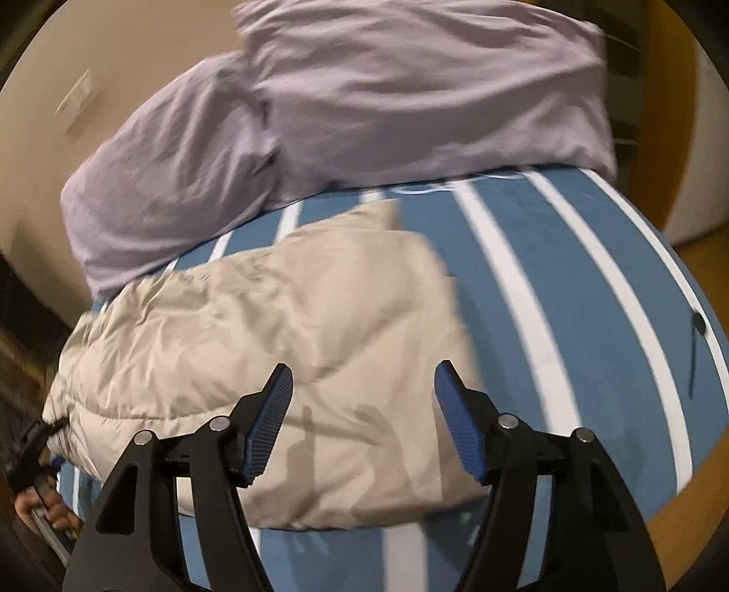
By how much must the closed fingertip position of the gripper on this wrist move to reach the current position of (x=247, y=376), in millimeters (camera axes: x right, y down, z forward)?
(-79, 16, 45)

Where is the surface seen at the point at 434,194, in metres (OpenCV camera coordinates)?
(0.102, -0.148, 0.374)

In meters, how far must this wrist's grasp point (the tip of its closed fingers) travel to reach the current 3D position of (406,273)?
0.096

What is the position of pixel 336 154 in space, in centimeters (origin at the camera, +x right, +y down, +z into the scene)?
(-3.5, -19.3, 34.3)

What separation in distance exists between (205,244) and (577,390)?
22.30 inches

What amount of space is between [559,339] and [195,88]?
0.584 m

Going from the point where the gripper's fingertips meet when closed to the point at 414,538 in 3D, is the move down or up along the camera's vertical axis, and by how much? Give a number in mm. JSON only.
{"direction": "down", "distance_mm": 127}

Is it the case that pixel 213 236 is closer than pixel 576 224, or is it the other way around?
pixel 576 224

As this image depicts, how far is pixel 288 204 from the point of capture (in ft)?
1.448

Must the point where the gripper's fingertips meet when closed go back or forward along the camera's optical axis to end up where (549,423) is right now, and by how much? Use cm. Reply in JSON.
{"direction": "forward", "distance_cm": 4.1}

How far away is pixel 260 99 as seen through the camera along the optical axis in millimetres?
311

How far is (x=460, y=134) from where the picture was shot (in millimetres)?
307

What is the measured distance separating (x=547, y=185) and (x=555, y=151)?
0.057 meters

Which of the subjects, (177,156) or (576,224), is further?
(177,156)

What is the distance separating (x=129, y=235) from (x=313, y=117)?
417 millimetres

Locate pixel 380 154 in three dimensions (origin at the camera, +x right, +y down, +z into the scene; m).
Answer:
(0.023, -0.189, 0.336)

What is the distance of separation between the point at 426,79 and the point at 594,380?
0.377m

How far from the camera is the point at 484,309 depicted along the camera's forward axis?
24.8 centimetres

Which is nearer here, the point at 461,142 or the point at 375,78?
the point at 375,78

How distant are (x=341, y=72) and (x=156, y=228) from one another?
0.405m

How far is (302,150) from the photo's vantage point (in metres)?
0.348

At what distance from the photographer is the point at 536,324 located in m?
0.223

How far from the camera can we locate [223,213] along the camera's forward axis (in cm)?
41.6

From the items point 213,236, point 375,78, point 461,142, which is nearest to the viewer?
point 375,78

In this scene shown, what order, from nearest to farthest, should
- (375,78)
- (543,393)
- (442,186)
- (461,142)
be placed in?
(543,393) → (375,78) → (461,142) → (442,186)

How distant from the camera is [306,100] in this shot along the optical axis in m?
0.294

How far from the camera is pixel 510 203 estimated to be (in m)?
0.329
